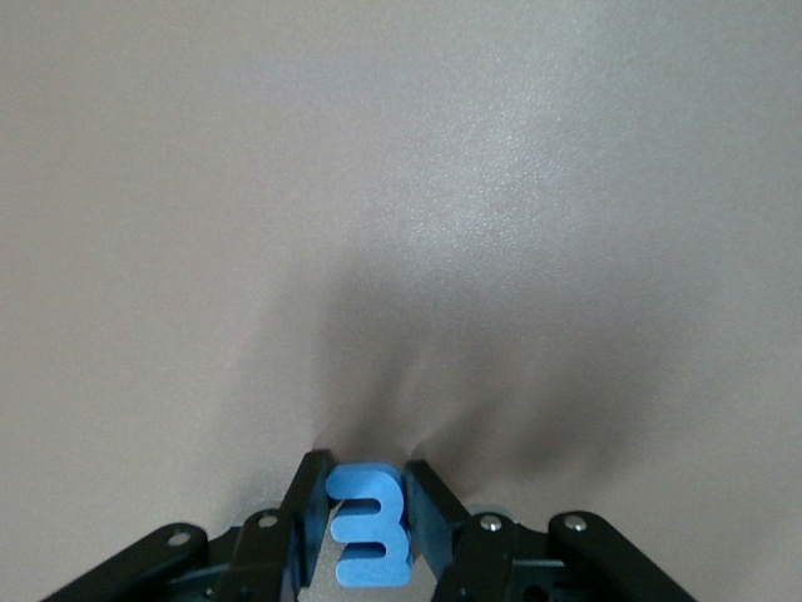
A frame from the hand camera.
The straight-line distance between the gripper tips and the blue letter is 20 millimeters.
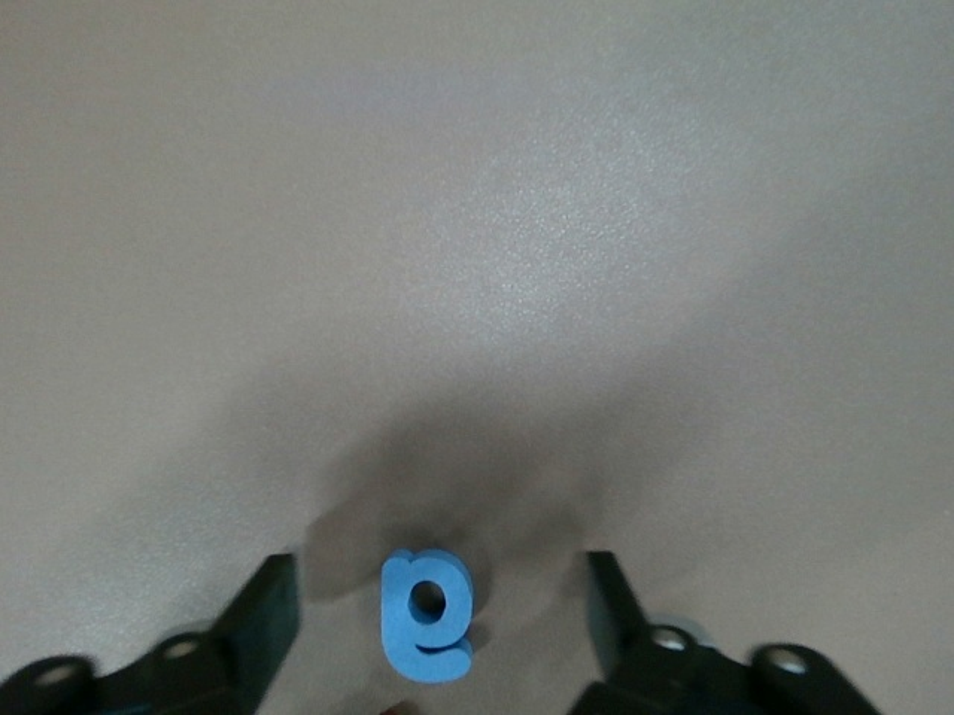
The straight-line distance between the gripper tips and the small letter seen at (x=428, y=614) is 13 millimeters.
